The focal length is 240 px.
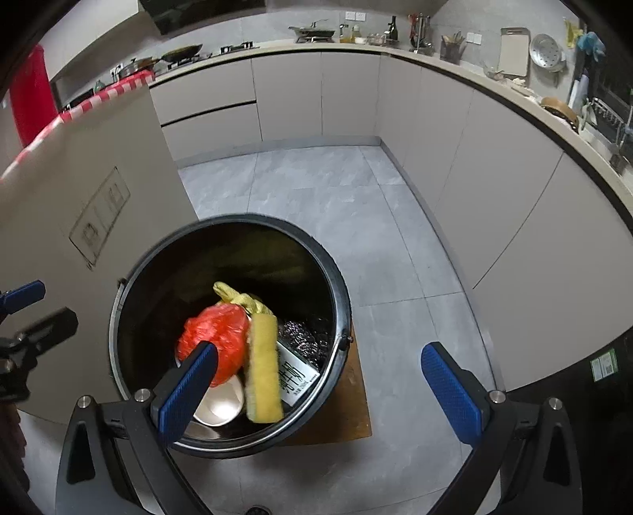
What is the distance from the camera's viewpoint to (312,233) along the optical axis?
1161 mm

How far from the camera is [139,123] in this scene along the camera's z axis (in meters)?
0.36

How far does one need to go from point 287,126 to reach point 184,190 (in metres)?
1.18

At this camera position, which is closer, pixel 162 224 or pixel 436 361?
pixel 436 361

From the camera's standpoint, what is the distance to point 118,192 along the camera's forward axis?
0.34 meters

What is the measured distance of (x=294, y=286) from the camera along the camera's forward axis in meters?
0.31

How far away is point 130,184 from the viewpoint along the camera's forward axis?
37.2cm

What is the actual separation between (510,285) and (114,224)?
107.4 centimetres

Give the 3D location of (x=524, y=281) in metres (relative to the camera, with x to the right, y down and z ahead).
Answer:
(0.641, 0.026, 0.554)

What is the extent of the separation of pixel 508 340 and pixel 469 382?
2.774ft

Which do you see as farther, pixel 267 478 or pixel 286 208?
pixel 286 208

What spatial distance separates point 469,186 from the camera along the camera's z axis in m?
0.77

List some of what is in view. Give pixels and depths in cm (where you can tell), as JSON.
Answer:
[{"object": "yellow sponge", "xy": [263, 369], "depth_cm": 19.3}, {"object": "white paper cup", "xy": [222, 404], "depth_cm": 21.8}, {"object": "red plastic bag", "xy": [222, 329], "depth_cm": 20.1}, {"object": "cluttered countertop", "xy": [396, 50]}, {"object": "yellow rag", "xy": [237, 297], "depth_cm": 30.0}, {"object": "white carton", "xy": [297, 376], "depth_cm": 25.8}]

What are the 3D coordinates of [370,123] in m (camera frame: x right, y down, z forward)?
(0.384, -1.101, 1.507)

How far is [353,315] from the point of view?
36.18 inches

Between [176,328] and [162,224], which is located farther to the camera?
[162,224]

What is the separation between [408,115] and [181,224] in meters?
1.26

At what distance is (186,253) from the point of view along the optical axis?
0.860 feet
